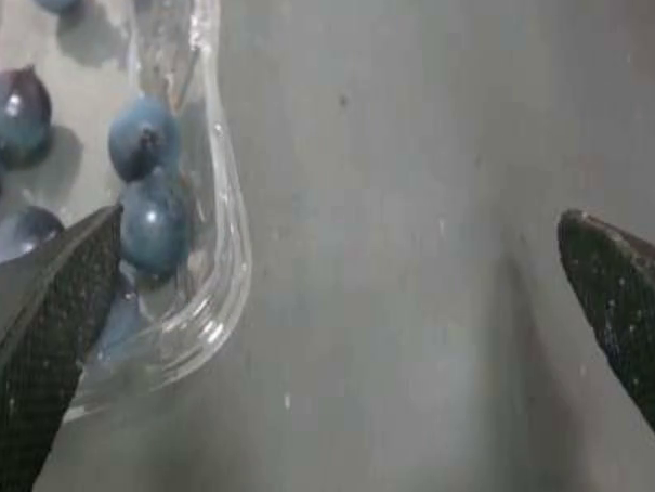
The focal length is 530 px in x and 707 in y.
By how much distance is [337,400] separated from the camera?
0.414 ft

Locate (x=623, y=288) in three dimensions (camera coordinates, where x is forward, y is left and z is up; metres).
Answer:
(0.101, -0.055, -0.006)

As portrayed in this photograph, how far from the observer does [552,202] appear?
14.9 cm

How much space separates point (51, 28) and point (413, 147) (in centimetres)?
13.8

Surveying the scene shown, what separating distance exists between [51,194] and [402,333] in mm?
110

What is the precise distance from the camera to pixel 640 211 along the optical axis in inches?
5.78

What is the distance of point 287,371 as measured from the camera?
12.9cm

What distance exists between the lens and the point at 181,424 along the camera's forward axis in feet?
0.408

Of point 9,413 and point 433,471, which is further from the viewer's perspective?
point 433,471

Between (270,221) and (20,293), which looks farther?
(270,221)

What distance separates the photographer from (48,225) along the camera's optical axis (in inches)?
5.34

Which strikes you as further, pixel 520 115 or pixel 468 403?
pixel 520 115

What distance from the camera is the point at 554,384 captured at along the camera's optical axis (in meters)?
0.128

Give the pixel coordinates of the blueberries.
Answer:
(16,111)

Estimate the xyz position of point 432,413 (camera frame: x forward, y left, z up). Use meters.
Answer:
(0.125, -0.024, -0.029)

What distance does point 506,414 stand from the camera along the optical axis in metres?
0.125

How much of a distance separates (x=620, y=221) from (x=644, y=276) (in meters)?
0.057

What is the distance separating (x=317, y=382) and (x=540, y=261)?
64mm
